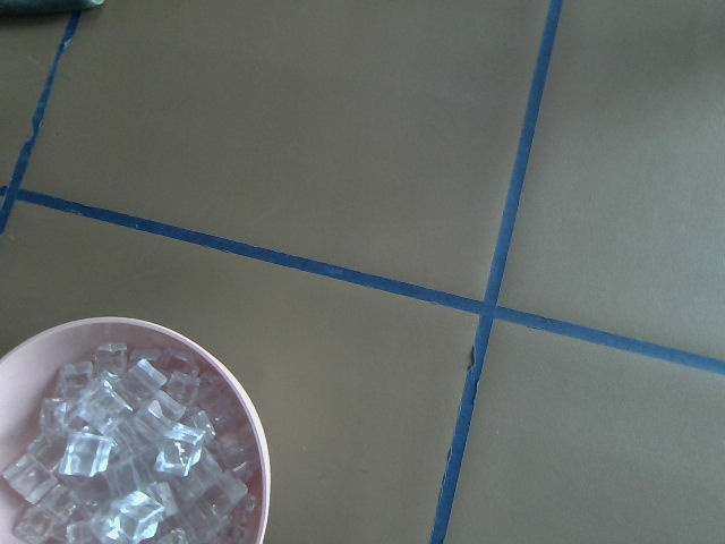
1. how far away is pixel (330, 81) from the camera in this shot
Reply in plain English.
Pixel (330, 81) sits about 43.9 cm away.
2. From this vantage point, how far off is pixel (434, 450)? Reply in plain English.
Roughly 38.9 cm from the viewpoint.
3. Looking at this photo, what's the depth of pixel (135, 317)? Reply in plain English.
Pixel (135, 317) sits about 41.8 cm away.
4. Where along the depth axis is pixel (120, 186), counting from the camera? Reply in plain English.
Around 43.5 cm.
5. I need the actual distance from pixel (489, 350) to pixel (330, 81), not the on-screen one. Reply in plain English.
25.6 cm or so.
